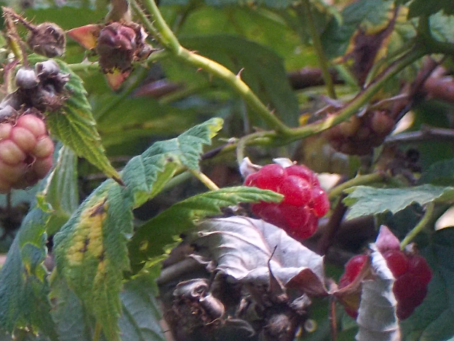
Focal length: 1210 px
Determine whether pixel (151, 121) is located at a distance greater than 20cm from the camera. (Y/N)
Y
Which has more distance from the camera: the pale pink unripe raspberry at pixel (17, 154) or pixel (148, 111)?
pixel (148, 111)
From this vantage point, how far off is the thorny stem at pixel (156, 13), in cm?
27.1cm
